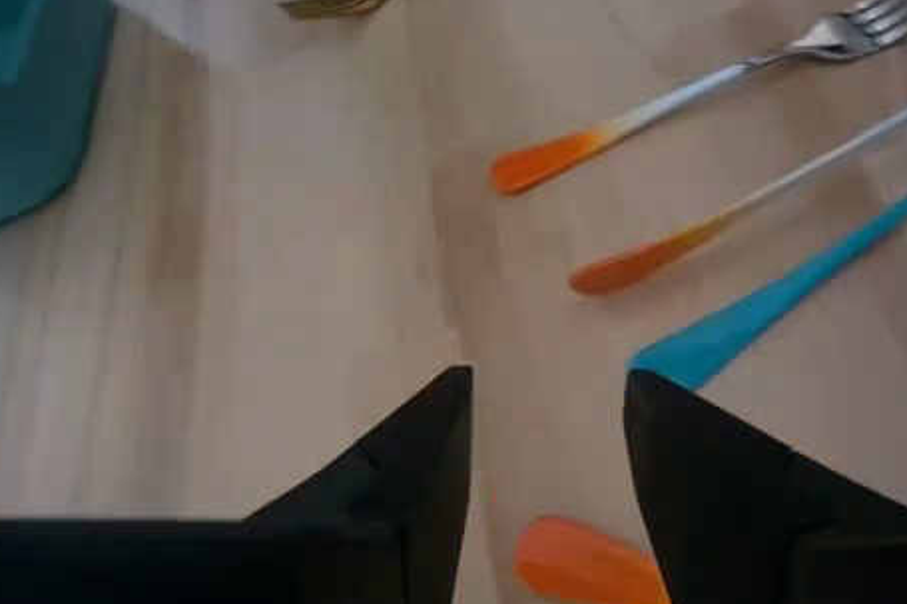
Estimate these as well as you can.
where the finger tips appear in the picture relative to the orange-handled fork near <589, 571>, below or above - Above.
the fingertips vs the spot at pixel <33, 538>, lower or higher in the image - Higher.
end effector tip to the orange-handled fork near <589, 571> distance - 8.8 centimeters.
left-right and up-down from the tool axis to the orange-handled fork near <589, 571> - Right 1.4 centimeters; down 7.6 centimeters.
